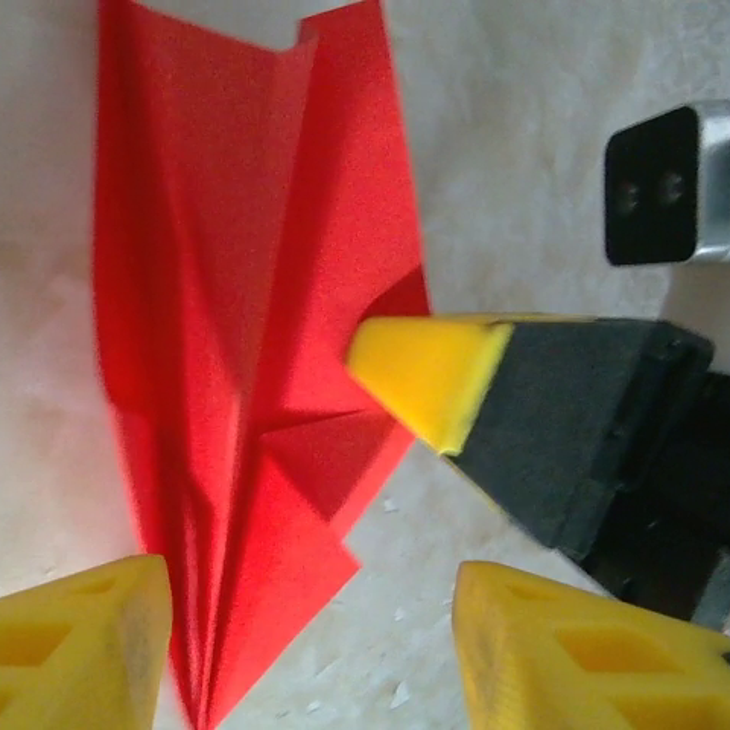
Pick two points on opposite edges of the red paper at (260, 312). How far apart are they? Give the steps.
Physical size ≈ 17.1 cm
Edge pixels: (260, 49), (260, 674)
Size in pixels = 674 − 49 = 625 px
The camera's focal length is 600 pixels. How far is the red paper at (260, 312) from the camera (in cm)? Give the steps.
Distance = focal length × physical size / size in pixels = 600 × 17.1 / 625 = 16.4 cm
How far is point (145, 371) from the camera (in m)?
0.153
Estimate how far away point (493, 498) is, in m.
0.141
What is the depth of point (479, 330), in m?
0.137
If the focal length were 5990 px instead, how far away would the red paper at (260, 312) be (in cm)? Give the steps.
Distance = focal length × physical size / size in pixels = 5990 × 17.1 / 625 = 163.9 cm
